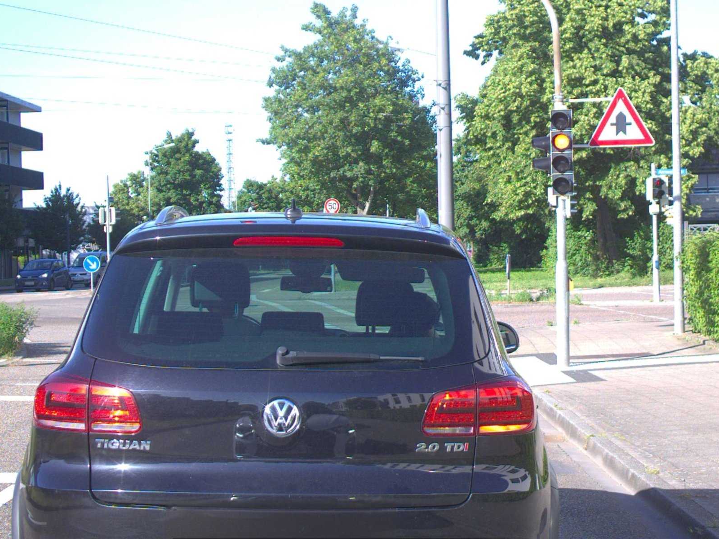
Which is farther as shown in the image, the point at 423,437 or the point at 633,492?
the point at 633,492

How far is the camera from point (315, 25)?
2753 inches

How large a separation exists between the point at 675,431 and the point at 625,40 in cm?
3969

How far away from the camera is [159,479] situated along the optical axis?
4703mm

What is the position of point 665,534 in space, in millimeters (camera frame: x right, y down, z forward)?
(1711, 1475, 8601)

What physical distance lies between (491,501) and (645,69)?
4591 centimetres

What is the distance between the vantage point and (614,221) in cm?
5157

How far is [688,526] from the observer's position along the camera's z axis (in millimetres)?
8558

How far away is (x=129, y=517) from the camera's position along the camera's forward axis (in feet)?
15.2

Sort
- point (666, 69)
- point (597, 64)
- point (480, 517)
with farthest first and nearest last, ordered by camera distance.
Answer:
point (666, 69) > point (597, 64) > point (480, 517)

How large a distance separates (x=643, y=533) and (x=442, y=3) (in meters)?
44.7

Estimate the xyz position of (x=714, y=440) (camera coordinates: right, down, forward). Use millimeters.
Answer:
(2702, 1291, 11673)

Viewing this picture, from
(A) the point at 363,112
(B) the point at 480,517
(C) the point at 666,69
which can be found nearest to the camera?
(B) the point at 480,517

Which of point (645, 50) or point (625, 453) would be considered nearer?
point (625, 453)

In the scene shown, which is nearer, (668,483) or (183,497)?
(183,497)

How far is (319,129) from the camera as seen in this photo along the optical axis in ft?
220

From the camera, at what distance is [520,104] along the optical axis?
48.6 m

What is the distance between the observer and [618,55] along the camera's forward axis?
49265 millimetres

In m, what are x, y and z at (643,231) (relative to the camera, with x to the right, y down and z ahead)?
(9.77, -1.31, 52.76)

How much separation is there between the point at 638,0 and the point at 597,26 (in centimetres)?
206

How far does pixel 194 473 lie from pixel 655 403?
10.2 m

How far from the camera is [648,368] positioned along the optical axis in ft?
61.9

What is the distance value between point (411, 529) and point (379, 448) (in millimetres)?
274
